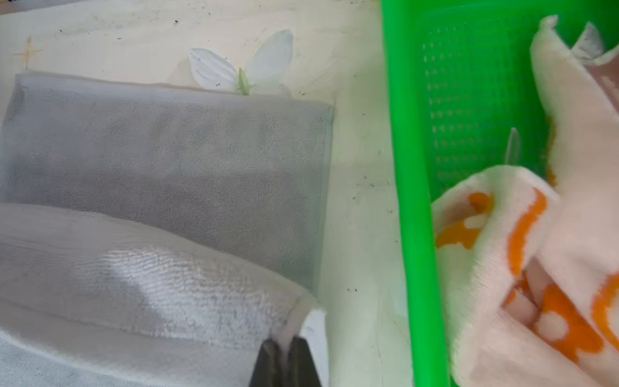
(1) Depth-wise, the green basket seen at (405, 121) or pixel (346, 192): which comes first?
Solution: Comparing the green basket seen at (405, 121) with pixel (346, 192), the nearer to the camera is the green basket seen at (405, 121).
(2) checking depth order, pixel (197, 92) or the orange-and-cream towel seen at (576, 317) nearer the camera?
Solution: Of pixel (197, 92) and the orange-and-cream towel seen at (576, 317), the lower depth value goes to the orange-and-cream towel seen at (576, 317).
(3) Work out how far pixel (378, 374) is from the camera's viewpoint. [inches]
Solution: Looking through the camera, pixel (378, 374) is about 10.0 inches away.
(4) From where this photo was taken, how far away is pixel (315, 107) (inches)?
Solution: The camera depth at pixel (315, 107) is 11.1 inches.
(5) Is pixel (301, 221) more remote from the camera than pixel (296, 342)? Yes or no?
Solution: yes
